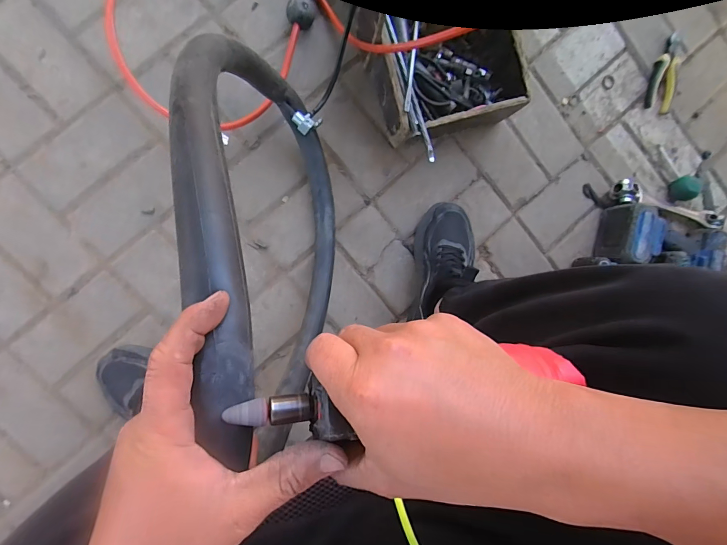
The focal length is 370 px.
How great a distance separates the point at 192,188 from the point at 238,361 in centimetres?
11.0

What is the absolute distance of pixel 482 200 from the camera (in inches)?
27.26

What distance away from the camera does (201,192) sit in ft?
0.75

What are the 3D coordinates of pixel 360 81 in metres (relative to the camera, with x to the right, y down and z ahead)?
(-0.005, -0.338, 0.654)

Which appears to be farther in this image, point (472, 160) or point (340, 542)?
point (472, 160)

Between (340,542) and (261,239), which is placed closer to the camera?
(340,542)

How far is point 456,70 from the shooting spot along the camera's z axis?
63.7cm

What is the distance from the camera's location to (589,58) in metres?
0.70

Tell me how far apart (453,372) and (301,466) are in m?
0.09

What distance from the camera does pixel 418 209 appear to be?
67.7 centimetres

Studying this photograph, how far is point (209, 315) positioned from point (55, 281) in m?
0.57

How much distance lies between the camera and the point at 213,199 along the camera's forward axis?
23.3 centimetres

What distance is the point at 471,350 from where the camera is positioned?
17.9 centimetres

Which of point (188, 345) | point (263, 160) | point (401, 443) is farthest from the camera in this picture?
point (263, 160)

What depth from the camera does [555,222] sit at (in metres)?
0.71

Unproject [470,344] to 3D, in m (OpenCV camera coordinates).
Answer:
(0.053, 0.036, 0.183)

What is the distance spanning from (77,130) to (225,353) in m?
0.61

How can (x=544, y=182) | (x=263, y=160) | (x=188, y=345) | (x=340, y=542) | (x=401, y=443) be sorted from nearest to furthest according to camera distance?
(x=401, y=443), (x=188, y=345), (x=340, y=542), (x=263, y=160), (x=544, y=182)

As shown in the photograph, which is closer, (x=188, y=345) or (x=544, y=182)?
(x=188, y=345)

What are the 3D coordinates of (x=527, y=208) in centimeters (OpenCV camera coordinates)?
(31.3, -12.2, 70.5)

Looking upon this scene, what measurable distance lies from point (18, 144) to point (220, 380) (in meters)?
0.65

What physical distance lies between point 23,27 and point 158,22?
7.65 inches

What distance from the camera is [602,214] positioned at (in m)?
0.71
